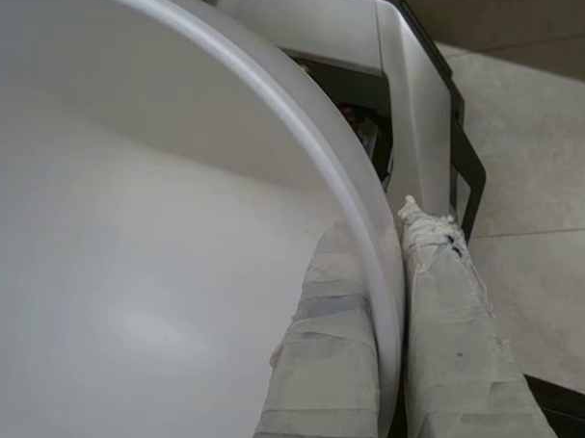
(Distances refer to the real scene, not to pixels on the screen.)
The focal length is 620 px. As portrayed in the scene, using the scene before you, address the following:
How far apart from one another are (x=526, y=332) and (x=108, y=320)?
1158 mm

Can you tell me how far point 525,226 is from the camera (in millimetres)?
1135

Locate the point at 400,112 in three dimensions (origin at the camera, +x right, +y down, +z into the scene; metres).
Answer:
(0.157, -0.153, 0.903)

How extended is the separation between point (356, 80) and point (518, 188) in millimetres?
405

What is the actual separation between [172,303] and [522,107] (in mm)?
1027

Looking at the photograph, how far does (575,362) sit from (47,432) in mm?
1210

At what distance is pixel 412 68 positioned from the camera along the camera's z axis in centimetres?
88.5

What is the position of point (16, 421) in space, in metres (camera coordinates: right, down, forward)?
(-0.071, 0.052, 0.162)

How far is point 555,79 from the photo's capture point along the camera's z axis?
1.047 meters

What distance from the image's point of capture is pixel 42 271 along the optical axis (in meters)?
0.167

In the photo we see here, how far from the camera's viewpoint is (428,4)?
3.546ft

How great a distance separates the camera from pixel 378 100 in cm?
91.7

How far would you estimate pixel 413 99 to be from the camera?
35.10 inches

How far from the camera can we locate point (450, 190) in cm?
94.3

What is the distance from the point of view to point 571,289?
1.139 m

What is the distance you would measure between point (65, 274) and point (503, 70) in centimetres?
103.3

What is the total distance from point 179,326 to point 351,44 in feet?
2.605

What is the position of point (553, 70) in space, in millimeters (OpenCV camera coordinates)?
(443, -251, 1044)
